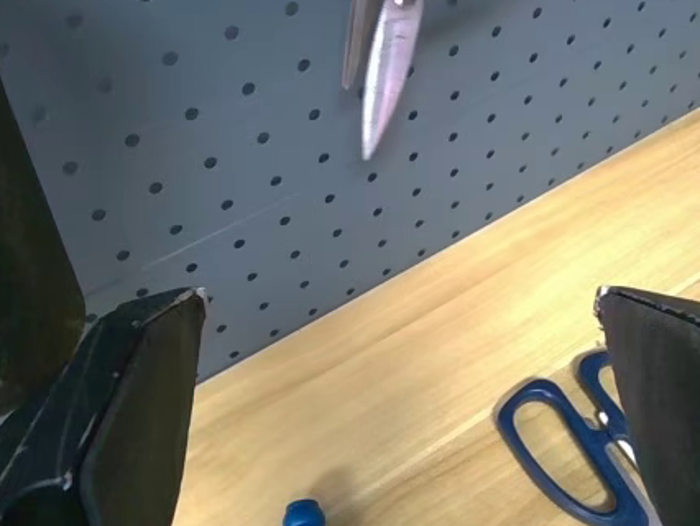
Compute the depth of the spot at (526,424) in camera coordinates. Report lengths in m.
0.311 m

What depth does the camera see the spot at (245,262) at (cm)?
31.3 cm

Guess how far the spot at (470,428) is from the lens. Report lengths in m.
0.314 m

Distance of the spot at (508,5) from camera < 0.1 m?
no

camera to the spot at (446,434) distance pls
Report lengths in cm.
31.4 cm

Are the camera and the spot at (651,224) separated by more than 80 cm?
no

